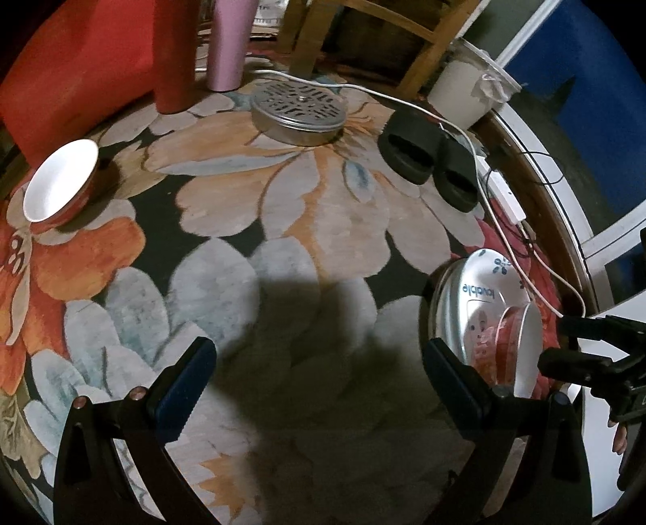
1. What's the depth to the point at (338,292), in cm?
23.6 centimeters
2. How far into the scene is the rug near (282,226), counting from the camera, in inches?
9.6 inches
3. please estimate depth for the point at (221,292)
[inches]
7.9 inches
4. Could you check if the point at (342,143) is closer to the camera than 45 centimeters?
yep
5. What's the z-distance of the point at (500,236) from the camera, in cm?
39.2 centimeters
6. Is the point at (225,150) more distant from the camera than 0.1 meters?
yep
